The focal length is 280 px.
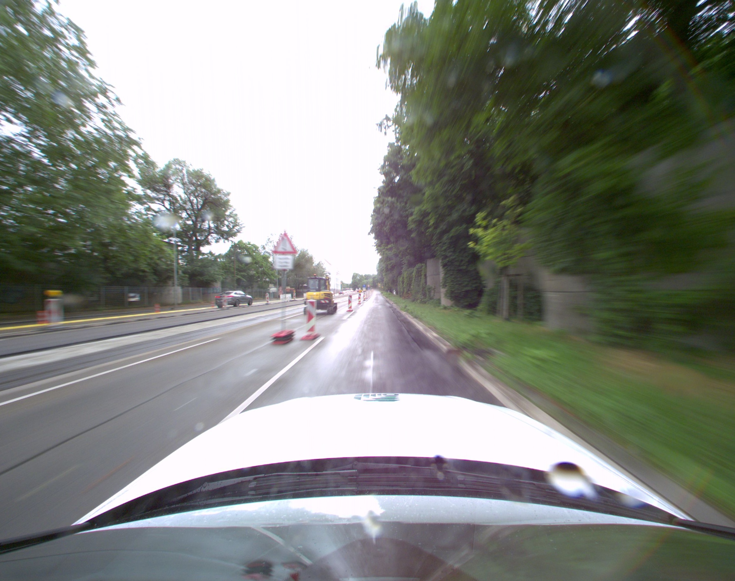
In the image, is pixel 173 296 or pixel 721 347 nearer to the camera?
pixel 721 347

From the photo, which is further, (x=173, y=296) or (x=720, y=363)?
(x=173, y=296)

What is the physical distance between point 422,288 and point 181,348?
72.1 feet

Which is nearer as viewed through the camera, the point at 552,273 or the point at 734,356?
the point at 734,356

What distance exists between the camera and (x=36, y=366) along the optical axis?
19.3ft

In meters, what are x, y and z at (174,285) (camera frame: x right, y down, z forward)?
(-23.22, -0.39, 32.20)

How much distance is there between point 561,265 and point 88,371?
10268 mm

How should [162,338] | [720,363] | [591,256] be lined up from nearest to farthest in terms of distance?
[720,363], [591,256], [162,338]

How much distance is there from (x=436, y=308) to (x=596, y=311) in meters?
12.3

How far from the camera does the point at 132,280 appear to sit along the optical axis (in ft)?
105

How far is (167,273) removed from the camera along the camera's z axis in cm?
3374

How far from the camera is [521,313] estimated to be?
11107 millimetres

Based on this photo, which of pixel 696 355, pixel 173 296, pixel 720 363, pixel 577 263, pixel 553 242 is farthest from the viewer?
pixel 173 296

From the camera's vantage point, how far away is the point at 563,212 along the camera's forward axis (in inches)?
249

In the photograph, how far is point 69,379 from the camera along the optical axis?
4896 mm

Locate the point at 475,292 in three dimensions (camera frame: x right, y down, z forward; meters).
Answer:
(6.11, 0.21, 16.33)

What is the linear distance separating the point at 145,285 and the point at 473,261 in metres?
40.4

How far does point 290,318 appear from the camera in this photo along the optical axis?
15.4 meters

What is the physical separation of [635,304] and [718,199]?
6.60 ft

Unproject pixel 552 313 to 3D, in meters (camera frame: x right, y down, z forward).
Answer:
(4.67, 0.64, 7.14)

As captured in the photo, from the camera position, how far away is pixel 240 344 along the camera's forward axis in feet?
26.6

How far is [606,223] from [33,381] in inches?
427

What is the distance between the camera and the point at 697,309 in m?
4.43
